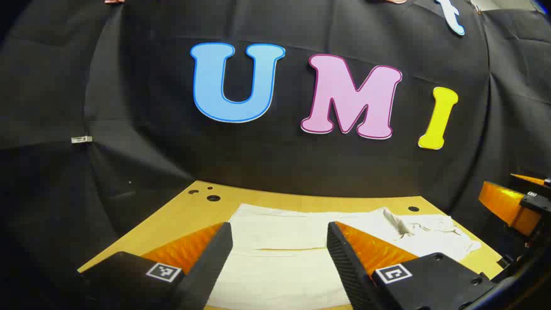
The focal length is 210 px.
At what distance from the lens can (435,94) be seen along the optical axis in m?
0.61

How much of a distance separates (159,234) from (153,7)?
0.96 metres

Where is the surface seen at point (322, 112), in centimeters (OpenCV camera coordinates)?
(16.3, -16.6, 67.1)

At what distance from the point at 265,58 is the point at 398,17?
1.892 feet

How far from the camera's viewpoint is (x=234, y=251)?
0.48 meters

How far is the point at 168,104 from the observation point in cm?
67.6

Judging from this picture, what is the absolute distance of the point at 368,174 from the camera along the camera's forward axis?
781 mm

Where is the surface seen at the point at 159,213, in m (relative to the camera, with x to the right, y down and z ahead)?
(-0.392, 0.234, 0.579)

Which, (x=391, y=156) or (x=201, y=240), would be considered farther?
(x=391, y=156)

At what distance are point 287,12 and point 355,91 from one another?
404mm

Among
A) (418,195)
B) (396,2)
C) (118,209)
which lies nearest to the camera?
(396,2)

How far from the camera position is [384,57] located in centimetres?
58.0

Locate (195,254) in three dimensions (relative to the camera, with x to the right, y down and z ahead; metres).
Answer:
(-0.049, 0.072, 0.105)

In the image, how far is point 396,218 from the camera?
62.8 cm

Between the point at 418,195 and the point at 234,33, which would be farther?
the point at 418,195

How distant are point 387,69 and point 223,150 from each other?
715 mm

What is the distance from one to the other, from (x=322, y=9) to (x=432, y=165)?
900 millimetres

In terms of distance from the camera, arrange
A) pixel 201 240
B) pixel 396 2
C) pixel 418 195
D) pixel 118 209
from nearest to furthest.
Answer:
pixel 201 240
pixel 396 2
pixel 118 209
pixel 418 195

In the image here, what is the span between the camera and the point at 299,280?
0.39m

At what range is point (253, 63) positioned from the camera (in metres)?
0.61

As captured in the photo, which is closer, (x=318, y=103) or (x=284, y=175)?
(x=318, y=103)

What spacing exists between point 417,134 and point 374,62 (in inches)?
15.12

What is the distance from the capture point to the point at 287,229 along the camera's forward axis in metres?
0.60
